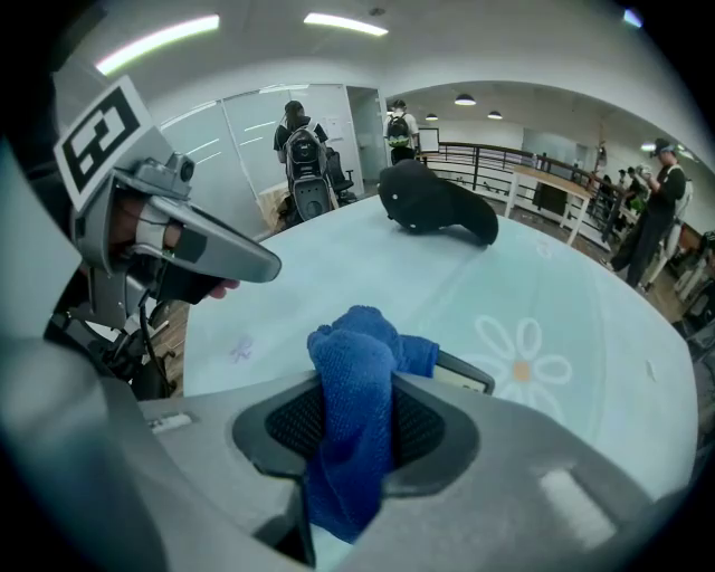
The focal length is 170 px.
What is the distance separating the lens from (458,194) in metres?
0.22

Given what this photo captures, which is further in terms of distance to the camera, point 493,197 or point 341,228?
point 493,197

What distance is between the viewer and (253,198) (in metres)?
2.23

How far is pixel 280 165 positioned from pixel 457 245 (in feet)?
10.05

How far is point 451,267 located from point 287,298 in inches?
10.57

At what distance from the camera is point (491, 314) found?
179 mm

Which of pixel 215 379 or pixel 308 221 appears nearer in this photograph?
pixel 215 379

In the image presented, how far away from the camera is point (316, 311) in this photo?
229mm

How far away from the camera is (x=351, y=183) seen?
2578 millimetres

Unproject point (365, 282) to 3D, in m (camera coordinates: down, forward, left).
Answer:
(-0.008, 0.256, -0.009)

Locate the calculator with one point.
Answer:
[468,375]

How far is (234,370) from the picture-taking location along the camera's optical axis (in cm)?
17.5

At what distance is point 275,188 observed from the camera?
1.88 metres

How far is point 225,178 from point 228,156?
0.32m

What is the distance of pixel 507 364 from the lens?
0.13 m

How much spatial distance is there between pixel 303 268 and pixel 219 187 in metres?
2.91

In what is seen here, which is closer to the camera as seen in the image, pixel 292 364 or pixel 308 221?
pixel 292 364

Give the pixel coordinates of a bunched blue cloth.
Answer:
(353, 363)

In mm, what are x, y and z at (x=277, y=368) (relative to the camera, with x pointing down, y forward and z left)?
(94, 174, 96)
